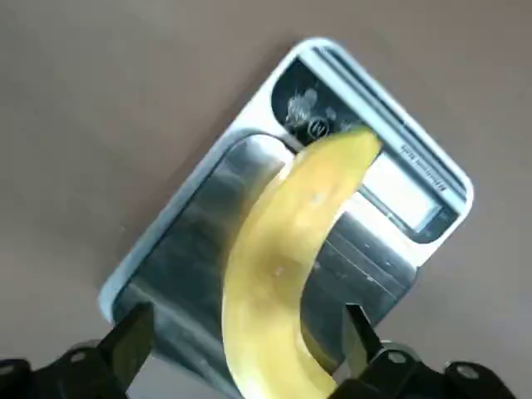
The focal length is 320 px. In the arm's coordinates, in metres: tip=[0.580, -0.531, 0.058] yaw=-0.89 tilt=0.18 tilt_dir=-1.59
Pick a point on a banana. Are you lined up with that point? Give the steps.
Banana: at (278, 275)
Where the gripper would land: (249, 304)
Error right in the picture ≈ 0.015 m
Error up in the picture ≈ 0.014 m
Picture right, in the arm's axes = (cos(yaw), sin(yaw)) = (cos(-0.89), sin(-0.89)) = (0.629, -0.777)
Picture up, in the arm's axes = (-sin(yaw), cos(yaw)) = (0.777, 0.629)
Move = error right · picture right + error up · picture up = 0.015 · (0.629, -0.777) + 0.014 · (0.777, 0.629) = (0.020, -0.003) m
New position = tip + move = (0.580, -0.531) + (0.020, -0.003) = (0.600, -0.534) m
Distance to move = √(0.020² + (-0.003)²) = 0.02022 m
Lined up (within 0.02 m)? 0.02022 ≥ 0.02, so no
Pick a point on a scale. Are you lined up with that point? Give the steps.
Scale: at (186, 249)
Where the gripper would land: (249, 304)
Error right in the picture ≈ -0.033 m
Error up in the picture ≈ 0.018 m
Picture right, in the arm's axes = (cos(yaw), sin(yaw)) = (cos(-0.89), sin(-0.89)) = (0.629, -0.777)
Picture up, in the arm's axes = (-sin(yaw), cos(yaw)) = (0.777, 0.629)
Move = error right · picture right + error up · picture up = -0.033 · (0.629, -0.777) + 0.018 · (0.777, 0.629) = (-0.007, 0.037) m
New position = tip + move = (0.580, -0.531) + (-0.007, 0.037) = (0.573, -0.494) m
Distance to move = √((-0.007)² + 0.037²) = 0.038 m
Lined up (within 0.02 m)? 0.038 ≥ 0.02, so no
